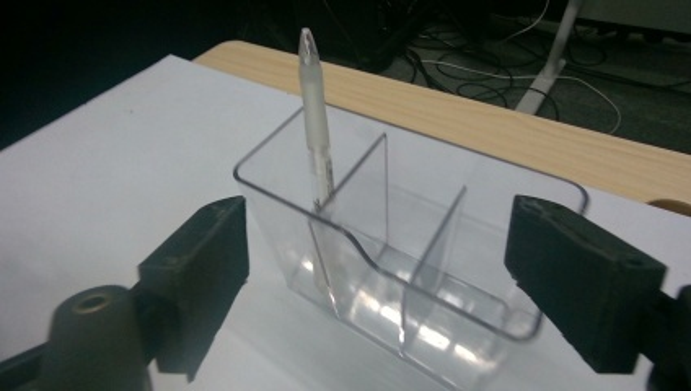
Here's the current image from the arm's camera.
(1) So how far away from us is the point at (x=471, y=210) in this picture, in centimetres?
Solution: 16.5 cm.
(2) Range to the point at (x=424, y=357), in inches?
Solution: 6.8 in.
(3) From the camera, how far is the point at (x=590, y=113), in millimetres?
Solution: 1255 mm.
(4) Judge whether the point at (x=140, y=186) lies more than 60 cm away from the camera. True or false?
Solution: False.
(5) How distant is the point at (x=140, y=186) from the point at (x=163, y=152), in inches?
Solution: 1.7 in.
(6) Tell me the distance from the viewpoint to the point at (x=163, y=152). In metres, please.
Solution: 0.329 m.
